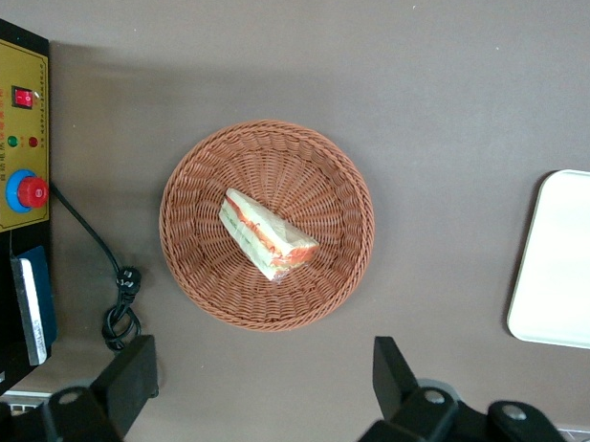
Quick check: how far is the basket at (192, 276) from the spot at (173, 137)?
Going straight from the basket at (192, 276) to the spot at (173, 137) covers 20.4 centimeters.
Does the spot at (133, 343) appear closer to the camera than the basket at (192, 276) in this picture? Answer yes or no.
yes
what is distance of the spot at (322, 403) to the camera
From the lens, the spot at (322, 403) is about 61.2 centimeters away.
How far from the camera would you say the spot at (46, 134) is?
From where the picture was taken, the spot at (46, 134) is about 52.5 centimeters away.
Find the distance between the spot at (474, 274) and the camera.
The spot at (474, 274) is at a depth of 56.3 centimeters.
how far between the spot at (405, 65) and the spot at (74, 99)
Taking depth into account, the spot at (405, 65) and the spot at (74, 99) are 47.8 centimeters apart.
